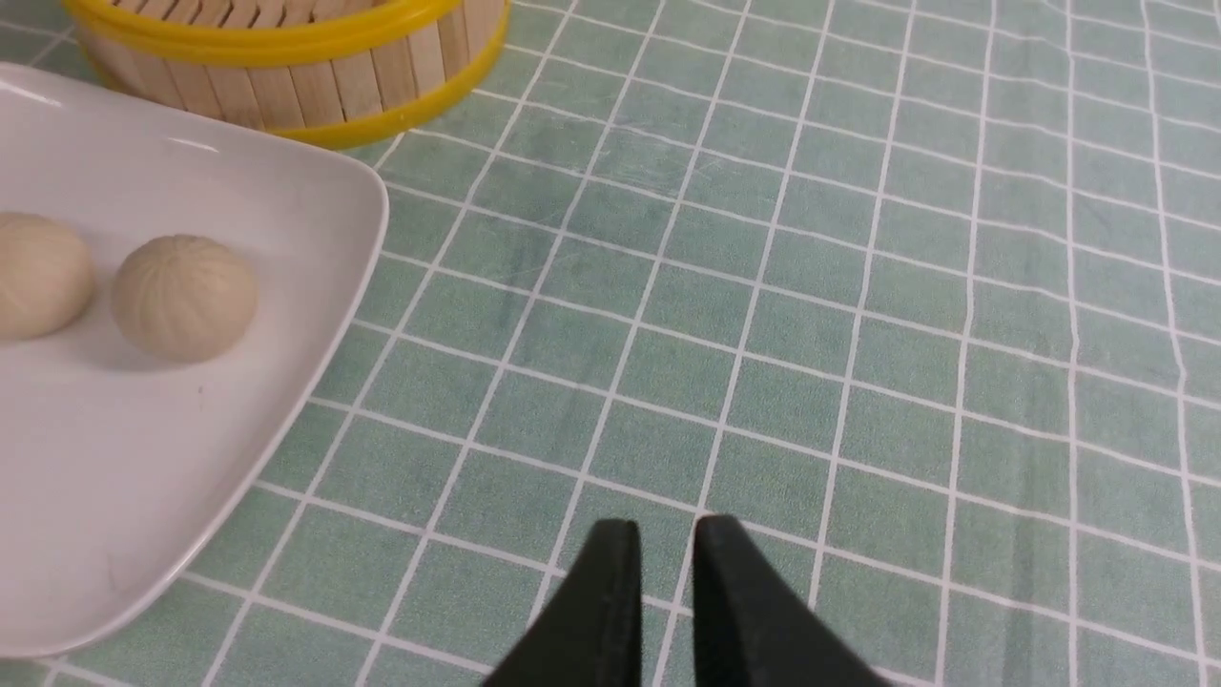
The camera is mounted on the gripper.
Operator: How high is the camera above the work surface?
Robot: Approx. 31.4 centimetres.
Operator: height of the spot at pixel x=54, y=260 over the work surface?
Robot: Approx. 4.0 centimetres.
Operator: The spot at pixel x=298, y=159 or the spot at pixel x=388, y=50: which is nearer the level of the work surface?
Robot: The spot at pixel x=298, y=159.
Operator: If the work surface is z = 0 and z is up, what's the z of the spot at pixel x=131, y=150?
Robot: Approx. 1.6 centimetres.
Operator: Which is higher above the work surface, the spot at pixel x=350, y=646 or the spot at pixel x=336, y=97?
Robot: The spot at pixel x=336, y=97.
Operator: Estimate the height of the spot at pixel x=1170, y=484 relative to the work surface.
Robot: Approx. 0.0 centimetres.
